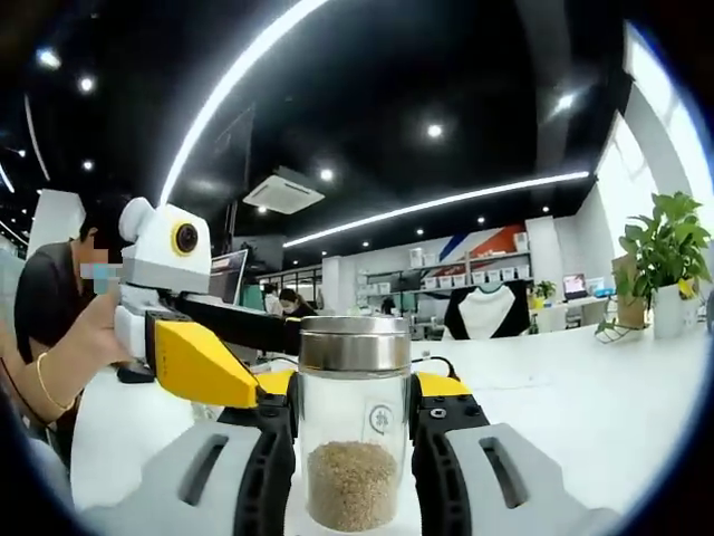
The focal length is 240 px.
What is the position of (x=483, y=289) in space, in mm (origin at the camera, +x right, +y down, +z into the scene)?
(668, 113, 1075)

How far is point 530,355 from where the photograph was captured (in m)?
0.483

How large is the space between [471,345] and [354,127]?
8.488ft

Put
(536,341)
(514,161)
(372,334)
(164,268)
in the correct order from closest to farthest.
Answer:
(372,334) < (164,268) < (536,341) < (514,161)

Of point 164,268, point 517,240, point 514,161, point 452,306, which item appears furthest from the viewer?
point 517,240

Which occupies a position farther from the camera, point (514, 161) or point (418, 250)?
point (418, 250)

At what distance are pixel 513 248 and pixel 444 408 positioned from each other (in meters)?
5.459

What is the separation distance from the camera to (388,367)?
85 millimetres

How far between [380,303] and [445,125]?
166.16 inches

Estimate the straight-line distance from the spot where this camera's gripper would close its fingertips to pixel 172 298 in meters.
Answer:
0.156

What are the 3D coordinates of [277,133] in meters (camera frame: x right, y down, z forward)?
(-0.920, -1.621, 2.402)

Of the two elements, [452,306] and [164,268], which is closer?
[164,268]

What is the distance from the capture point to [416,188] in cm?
379.3

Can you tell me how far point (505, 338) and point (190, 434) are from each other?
103.8cm

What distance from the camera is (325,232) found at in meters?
4.997

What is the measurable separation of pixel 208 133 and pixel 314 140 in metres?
1.380

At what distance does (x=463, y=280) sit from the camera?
185.96 inches

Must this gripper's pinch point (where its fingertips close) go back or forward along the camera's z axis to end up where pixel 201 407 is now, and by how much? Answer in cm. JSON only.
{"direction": "forward", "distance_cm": 9.7}

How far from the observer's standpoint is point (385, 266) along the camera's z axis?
5770 mm

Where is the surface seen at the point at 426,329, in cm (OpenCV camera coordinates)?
(153.7, 130.6, 465.8)

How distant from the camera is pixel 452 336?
1.079 m

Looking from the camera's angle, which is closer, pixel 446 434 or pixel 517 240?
pixel 446 434

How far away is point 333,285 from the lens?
5703 millimetres

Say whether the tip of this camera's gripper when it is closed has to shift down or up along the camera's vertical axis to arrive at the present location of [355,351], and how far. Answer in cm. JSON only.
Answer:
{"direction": "up", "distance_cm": 2.4}

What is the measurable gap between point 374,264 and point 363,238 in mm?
696

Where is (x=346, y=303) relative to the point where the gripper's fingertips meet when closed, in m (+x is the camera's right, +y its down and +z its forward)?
(-0.186, 0.809, 5.584)

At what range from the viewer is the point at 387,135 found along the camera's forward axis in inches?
100.99
